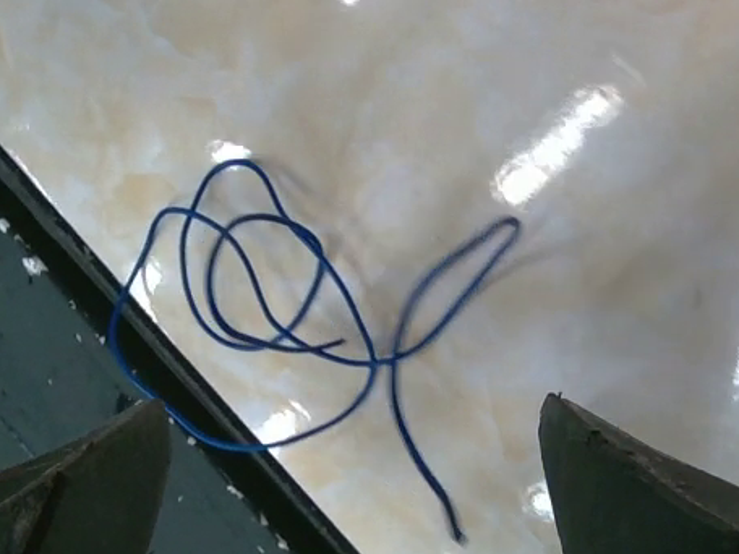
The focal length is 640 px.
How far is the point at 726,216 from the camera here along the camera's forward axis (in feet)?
0.468

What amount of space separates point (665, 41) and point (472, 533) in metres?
0.137

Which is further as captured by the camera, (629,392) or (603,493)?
(629,392)

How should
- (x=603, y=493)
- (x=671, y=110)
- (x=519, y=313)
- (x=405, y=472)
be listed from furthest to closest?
1. (x=405, y=472)
2. (x=519, y=313)
3. (x=671, y=110)
4. (x=603, y=493)

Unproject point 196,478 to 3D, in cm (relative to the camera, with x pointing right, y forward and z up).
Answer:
(-5.9, 21.3, -6.9)

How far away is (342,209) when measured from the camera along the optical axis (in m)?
0.178

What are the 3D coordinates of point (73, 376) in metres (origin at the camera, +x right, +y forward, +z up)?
(-0.107, 0.226, -0.036)

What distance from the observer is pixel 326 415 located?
0.192 meters

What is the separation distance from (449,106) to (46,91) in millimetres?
135

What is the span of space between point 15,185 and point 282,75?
112 millimetres

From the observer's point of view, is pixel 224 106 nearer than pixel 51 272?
Yes

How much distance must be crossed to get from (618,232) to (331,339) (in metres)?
0.084

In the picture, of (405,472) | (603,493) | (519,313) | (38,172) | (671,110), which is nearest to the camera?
(603,493)

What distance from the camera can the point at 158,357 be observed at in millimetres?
213

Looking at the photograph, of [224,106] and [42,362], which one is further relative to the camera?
[42,362]

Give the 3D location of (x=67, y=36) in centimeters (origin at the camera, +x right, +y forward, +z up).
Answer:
(-9.4, 20.3, 7.5)

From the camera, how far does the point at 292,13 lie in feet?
0.569

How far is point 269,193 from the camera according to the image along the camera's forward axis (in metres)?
0.185

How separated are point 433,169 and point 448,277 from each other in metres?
0.028

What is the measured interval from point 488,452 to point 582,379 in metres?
0.034

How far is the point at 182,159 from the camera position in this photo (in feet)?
0.639

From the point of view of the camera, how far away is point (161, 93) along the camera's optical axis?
19.3 centimetres

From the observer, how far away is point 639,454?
0.106 meters
